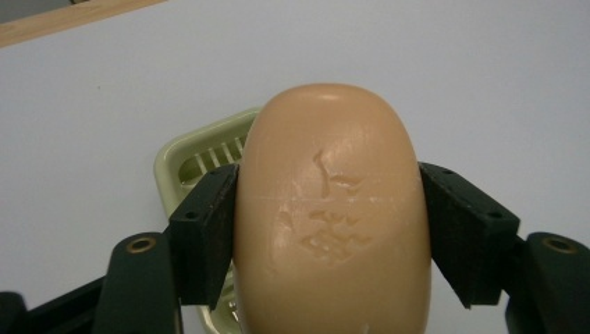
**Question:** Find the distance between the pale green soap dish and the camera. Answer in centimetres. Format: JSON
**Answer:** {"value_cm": 18.3}

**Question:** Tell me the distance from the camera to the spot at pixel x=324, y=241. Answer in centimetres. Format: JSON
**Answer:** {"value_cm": 7.1}

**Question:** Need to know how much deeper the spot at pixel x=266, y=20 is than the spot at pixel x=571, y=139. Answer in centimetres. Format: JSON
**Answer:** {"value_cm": 6.8}

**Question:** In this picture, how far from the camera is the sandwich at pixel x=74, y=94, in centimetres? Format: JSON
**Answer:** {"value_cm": null}

